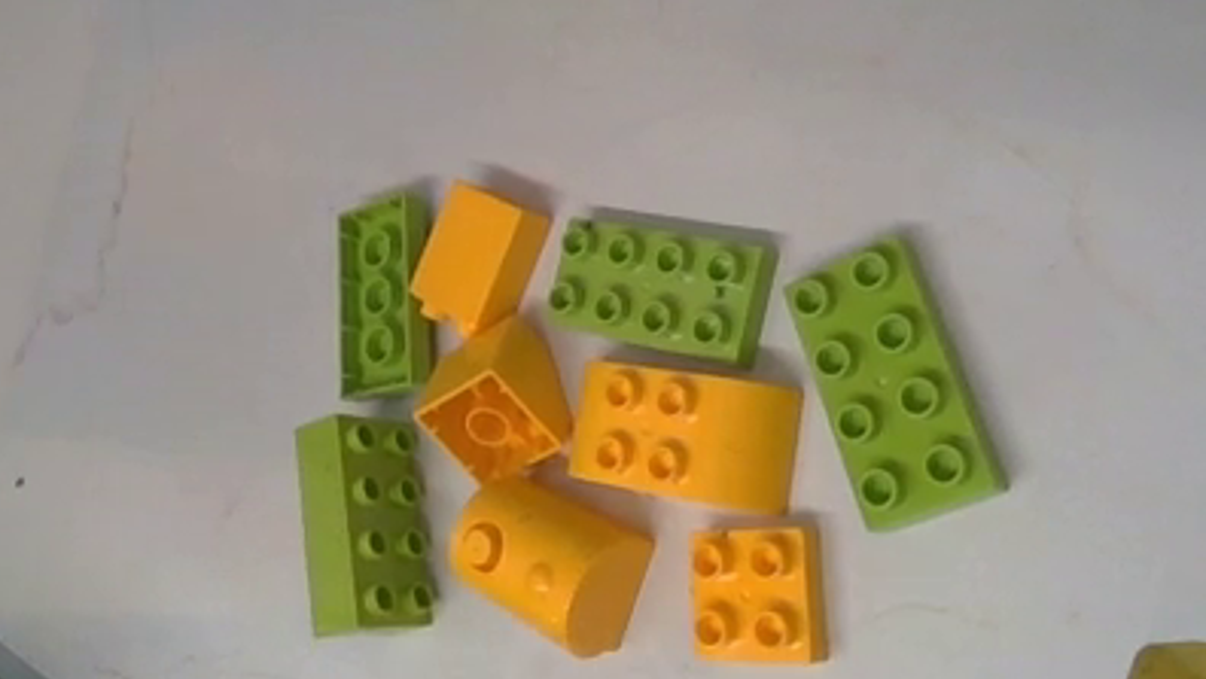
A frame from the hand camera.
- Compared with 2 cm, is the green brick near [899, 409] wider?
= Yes
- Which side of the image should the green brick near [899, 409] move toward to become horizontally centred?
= left
